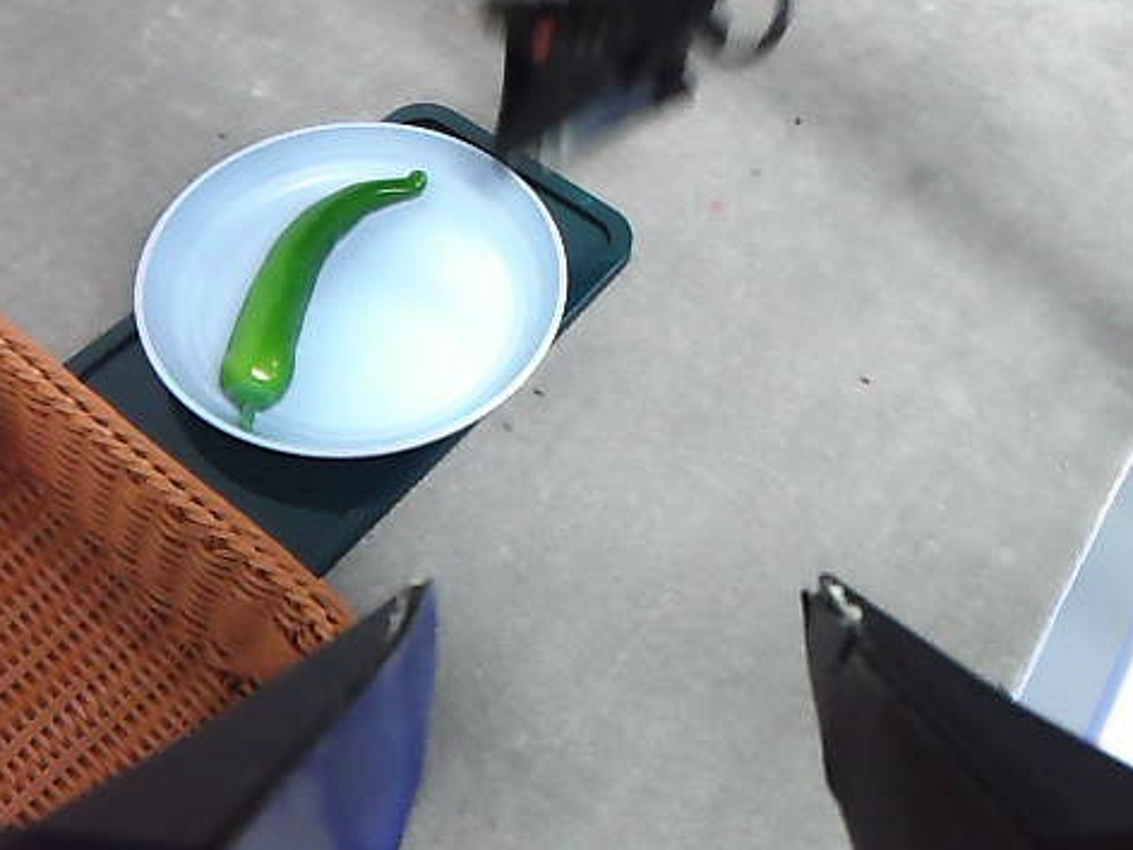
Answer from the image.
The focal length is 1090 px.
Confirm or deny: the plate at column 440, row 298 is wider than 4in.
yes

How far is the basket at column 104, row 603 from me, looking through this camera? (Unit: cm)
44cm

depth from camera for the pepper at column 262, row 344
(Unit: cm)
50cm

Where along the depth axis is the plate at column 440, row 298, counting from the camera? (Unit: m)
0.55m

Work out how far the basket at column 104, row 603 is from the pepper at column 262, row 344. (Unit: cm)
13cm

